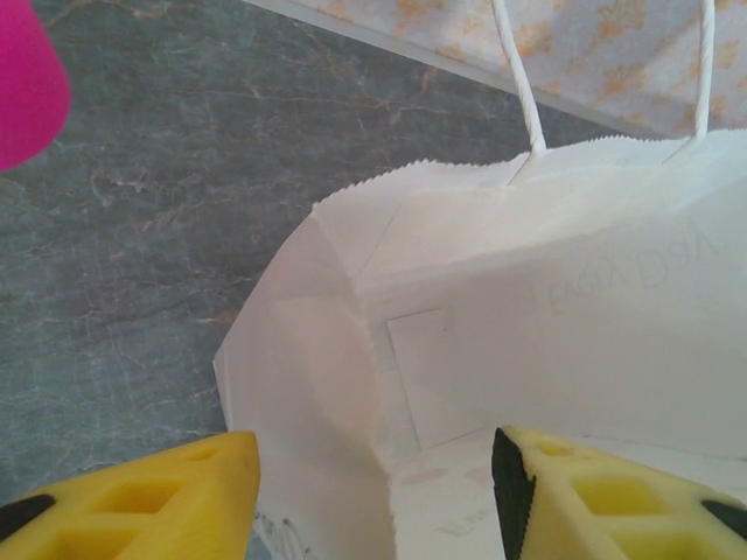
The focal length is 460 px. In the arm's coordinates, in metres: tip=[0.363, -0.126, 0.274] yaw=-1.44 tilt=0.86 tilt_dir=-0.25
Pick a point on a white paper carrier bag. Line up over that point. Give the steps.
White paper carrier bag: pixel (333, 358)
Where the gripper would land: (229, 442)
Gap right in the image ≈ -0.005 m, after correcting for the viewing angle (in raw pixels, the point is right of the landing spot)
Gap up in the image ≈ 0.020 m
Image right, in the arm's axes = (cos(yaw), sin(yaw)) = (cos(-1.44), sin(-1.44)) = (0.130, -0.991)
Image up, in the arm's axes = (-sin(yaw), cos(yaw)) = (0.991, 0.130)
Move = gap right × image right + gap up × image up = -0.005 × (0.130, -0.991) + 0.020 × (0.991, 0.130) = (0.019, 0.008) m
New position = tip + move = (0.363, -0.126) + (0.019, 0.008) = (0.382, -0.118) m
Length of the move = √(0.019² + 0.008²) = 0.021 m
Already lined up (within 0.02 m)? 0.021 ≥ 0.02, so no
